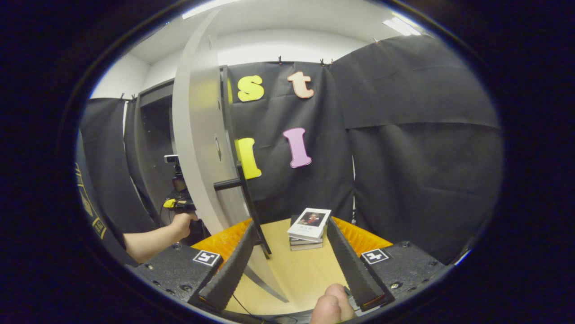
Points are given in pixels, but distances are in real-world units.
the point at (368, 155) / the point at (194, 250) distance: 1133 mm
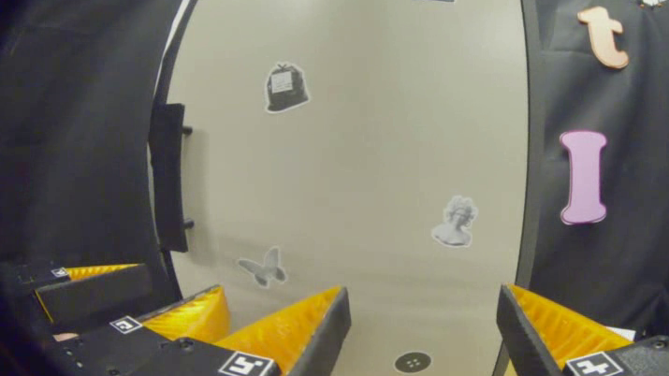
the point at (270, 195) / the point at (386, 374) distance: 268 mm
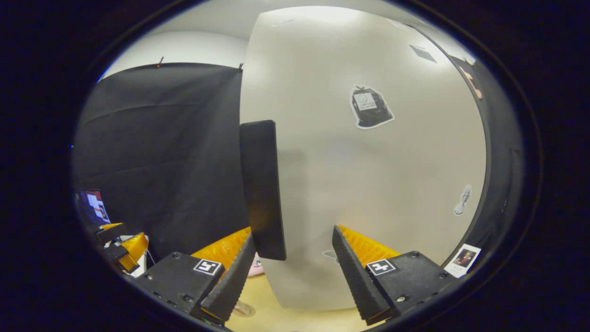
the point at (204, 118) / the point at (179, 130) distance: 244 mm
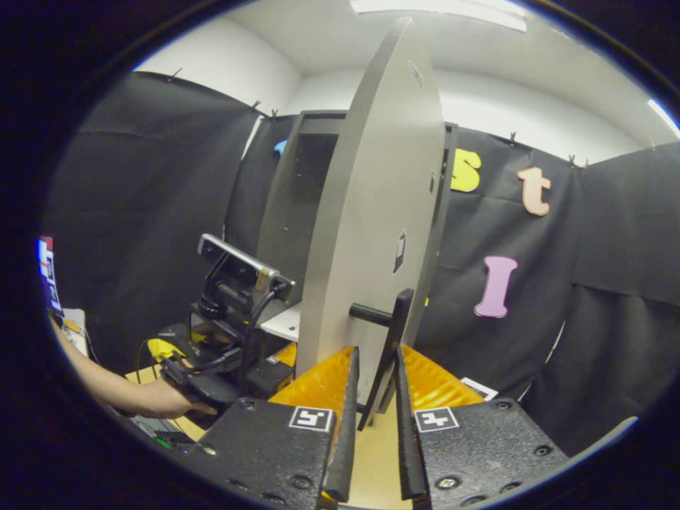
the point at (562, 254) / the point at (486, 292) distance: 462 mm
